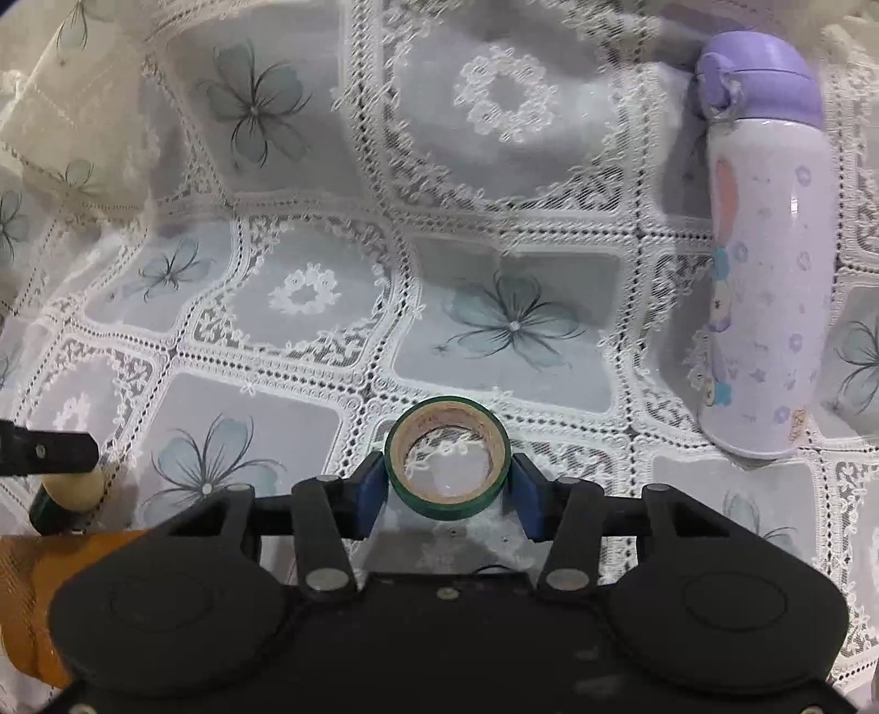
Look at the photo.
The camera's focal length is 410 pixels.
<question>To reach the green tape roll starting at the purple bottle seen at (770, 155), which would be the wrong way to move in the image, left or right? Format: JSON</question>
<answer>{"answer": "right"}</answer>
<question>Panning a tight window horizontally from the green tape roll toward the purple bottle seen at (770, 155): is that a pan to the right or left? Format: JSON</question>
<answer>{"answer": "right"}</answer>
<question>If fog creeps into the image from the top edge, which of the purple bottle seen at (770, 155) or the green tape roll is swallowed first? Format: JSON</question>
<answer>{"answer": "the purple bottle"}</answer>
